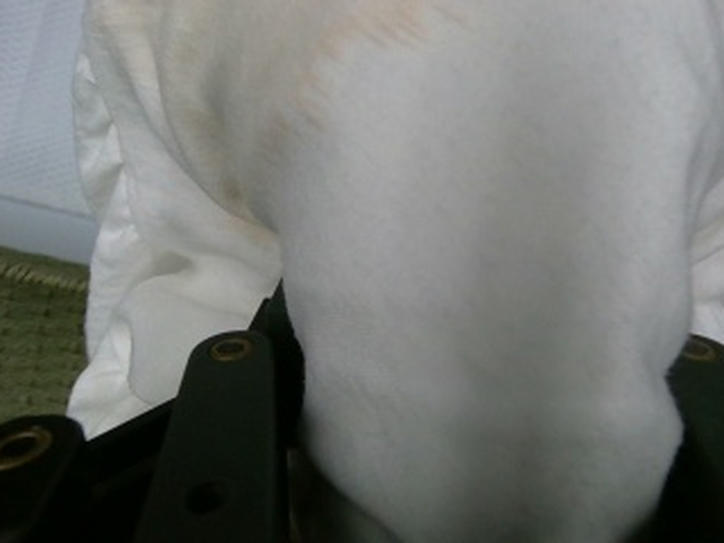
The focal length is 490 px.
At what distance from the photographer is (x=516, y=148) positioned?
6.3 centimetres

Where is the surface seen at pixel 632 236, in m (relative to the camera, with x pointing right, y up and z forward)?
(0.035, 0.005, 0.061)

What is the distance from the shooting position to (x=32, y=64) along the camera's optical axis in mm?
355

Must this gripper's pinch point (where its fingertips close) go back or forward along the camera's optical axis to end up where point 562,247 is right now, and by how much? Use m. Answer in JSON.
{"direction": "back", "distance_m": 0.048}

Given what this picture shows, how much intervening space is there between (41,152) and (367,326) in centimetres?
36.9

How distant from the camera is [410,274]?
0.066m

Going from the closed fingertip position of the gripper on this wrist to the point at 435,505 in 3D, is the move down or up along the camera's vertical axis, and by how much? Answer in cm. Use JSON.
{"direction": "down", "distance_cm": 2.9}

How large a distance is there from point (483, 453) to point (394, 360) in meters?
0.017

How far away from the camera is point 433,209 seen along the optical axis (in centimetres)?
6.5

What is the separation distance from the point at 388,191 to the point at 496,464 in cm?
3.9

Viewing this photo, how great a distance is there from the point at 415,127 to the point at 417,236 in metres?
0.015

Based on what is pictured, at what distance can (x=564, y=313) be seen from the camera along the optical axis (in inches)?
2.44

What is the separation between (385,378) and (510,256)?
0.023 meters

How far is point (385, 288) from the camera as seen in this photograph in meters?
0.066

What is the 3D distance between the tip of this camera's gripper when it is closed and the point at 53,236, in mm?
328

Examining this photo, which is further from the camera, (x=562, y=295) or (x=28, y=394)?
(x=28, y=394)

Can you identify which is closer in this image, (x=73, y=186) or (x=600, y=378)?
(x=600, y=378)

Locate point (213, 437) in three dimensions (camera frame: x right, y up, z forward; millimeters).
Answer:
(-19, -21, 64)

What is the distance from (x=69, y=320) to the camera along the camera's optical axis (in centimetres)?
34.6

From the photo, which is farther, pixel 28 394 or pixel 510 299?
pixel 28 394

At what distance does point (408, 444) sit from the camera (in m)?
0.066

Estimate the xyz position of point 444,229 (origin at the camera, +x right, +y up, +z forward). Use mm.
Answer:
(11, 6, 65)

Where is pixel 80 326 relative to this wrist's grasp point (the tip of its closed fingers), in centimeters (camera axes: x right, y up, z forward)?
(-20.8, -3.5, 23.5)

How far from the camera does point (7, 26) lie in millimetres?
358
